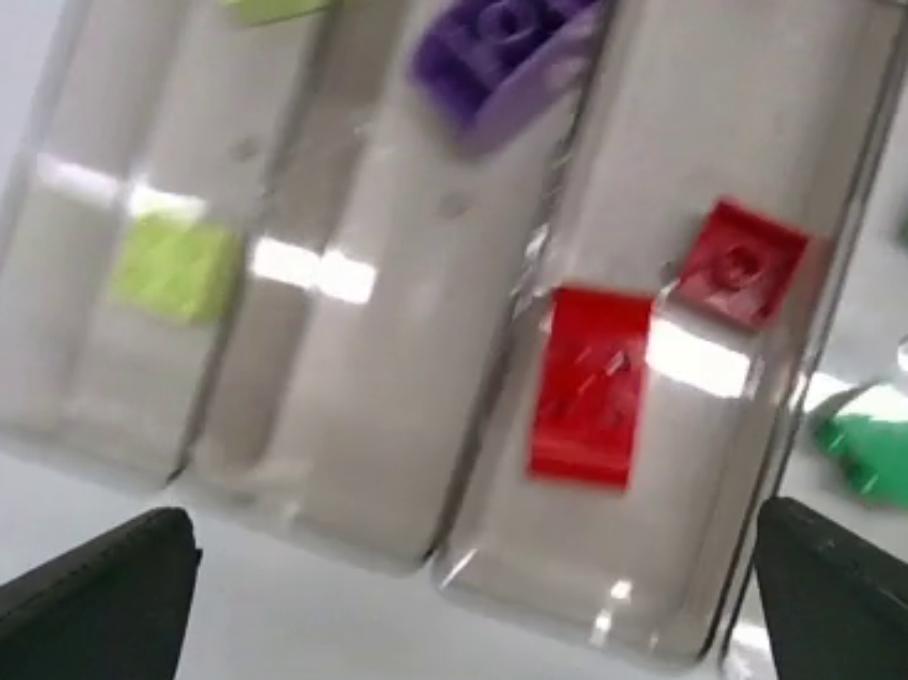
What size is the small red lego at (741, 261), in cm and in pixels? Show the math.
Physical size ≈ 3.3 cm
Edges: (719, 312), (763, 215)
Apparent size = √((763 - 719)² + (312 - 215)²) = 107 px
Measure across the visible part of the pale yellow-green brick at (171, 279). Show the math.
Physical size ≈ 3.1 cm
Edges: (161, 312), (191, 223)
Apparent size = √((191 - 161)² + (312 - 223)²) = 94 px
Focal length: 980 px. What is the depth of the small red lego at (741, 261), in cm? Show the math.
Distance = focal length × physical size / apparent size = 980 × 3.3 / 107 = 30.2 cm
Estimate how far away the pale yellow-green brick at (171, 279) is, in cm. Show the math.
Distance = focal length × physical size / apparent size = 980 × 3.1 / 94 = 32.3 cm
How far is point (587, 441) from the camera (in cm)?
28.7
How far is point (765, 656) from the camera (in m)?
0.319
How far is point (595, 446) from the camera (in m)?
0.286
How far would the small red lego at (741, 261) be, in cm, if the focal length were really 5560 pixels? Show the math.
Distance = focal length × physical size / apparent size = 5560 × 3.3 / 107 = 171.5 cm
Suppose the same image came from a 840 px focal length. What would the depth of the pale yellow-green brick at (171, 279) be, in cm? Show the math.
Distance = focal length × physical size / apparent size = 840 × 3.1 / 94 = 27.7 cm
